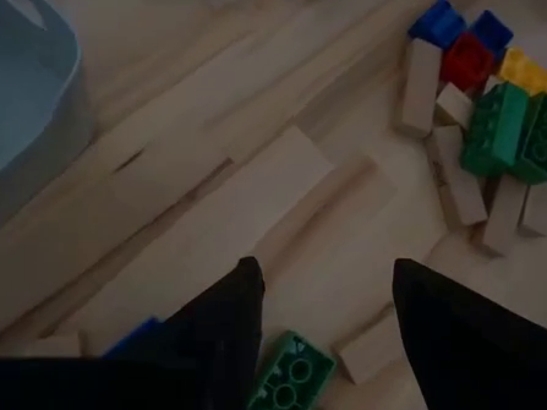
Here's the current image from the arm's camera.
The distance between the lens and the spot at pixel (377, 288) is 27.0cm.
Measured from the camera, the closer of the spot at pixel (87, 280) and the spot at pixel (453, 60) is the spot at pixel (87, 280).
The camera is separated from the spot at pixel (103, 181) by 24.6cm.
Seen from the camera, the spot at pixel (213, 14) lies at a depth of 28.5cm.
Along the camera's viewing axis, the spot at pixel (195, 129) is 26.5cm out.
